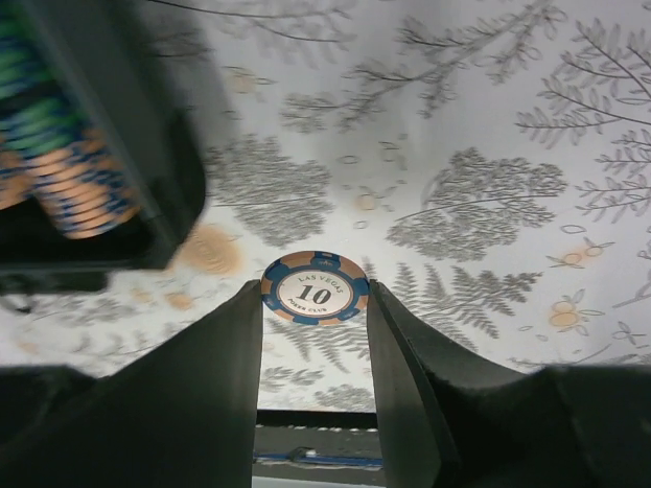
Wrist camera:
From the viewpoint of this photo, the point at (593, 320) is 207 millimeters away.
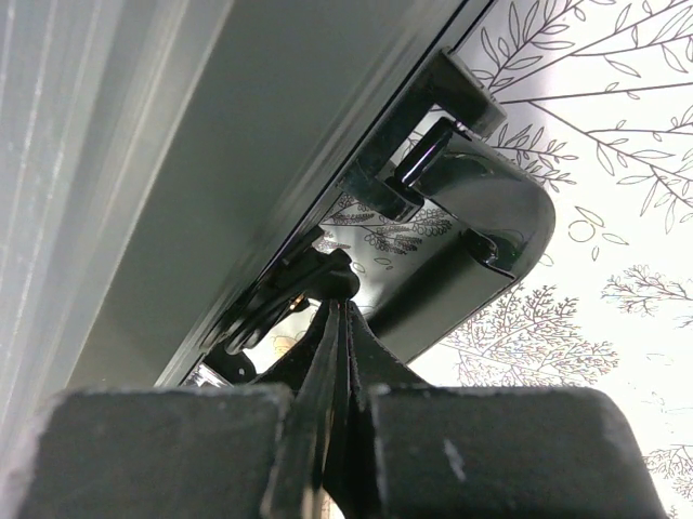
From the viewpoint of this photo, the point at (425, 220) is 145 millimeters away.
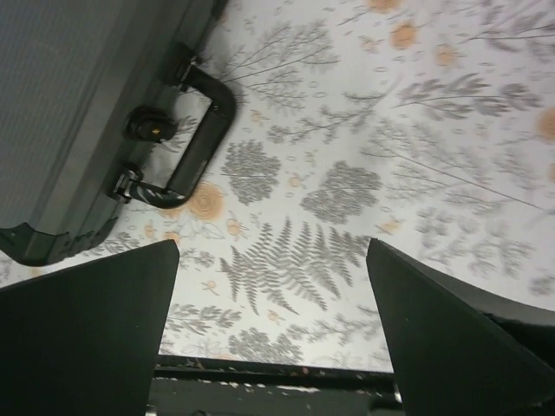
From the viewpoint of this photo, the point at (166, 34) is 260 millimeters away.
